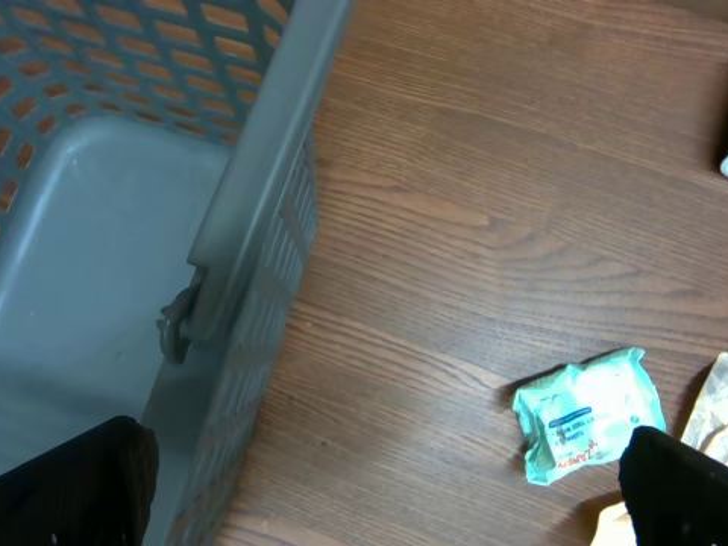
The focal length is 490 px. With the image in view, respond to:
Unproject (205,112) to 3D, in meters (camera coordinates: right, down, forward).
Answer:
(-0.113, -0.114, 0.356)

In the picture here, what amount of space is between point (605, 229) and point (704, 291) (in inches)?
3.73

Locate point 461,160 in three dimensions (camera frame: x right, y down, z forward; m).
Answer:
(0.085, -0.098, 0.424)

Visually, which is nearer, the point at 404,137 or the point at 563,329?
the point at 563,329

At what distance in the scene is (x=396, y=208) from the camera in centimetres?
41.8

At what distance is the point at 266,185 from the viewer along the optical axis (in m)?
0.16

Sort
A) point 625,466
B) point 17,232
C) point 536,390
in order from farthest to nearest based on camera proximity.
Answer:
point 17,232 > point 536,390 > point 625,466

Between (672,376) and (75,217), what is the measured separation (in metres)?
0.50

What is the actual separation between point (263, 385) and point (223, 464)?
0.249ft

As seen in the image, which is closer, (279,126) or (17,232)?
(279,126)

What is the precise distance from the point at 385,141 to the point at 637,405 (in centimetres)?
29.2

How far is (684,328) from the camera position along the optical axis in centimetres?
39.0

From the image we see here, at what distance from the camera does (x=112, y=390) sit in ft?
1.24

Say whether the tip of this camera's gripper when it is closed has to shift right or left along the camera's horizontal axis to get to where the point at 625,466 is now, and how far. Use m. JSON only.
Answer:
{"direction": "right", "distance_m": 0.048}

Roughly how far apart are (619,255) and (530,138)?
0.12 meters

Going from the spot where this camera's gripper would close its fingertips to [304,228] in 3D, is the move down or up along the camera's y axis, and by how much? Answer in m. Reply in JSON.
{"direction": "up", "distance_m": 0.065}

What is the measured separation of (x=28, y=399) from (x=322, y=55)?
359 millimetres

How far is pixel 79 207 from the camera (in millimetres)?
404

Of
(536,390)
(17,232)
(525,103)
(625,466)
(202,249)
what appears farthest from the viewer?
(525,103)

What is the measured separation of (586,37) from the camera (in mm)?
439

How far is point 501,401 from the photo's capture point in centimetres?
38.7

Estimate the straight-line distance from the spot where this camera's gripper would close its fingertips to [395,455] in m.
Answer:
0.31

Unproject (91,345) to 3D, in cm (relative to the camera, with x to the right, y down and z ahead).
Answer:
(-20.8, 5.5, 38.4)

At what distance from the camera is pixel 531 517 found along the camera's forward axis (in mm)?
371

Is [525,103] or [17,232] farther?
[525,103]

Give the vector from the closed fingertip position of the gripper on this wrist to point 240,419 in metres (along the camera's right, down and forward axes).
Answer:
(-0.084, 0.062, 0.231)

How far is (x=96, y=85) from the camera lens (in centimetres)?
36.4
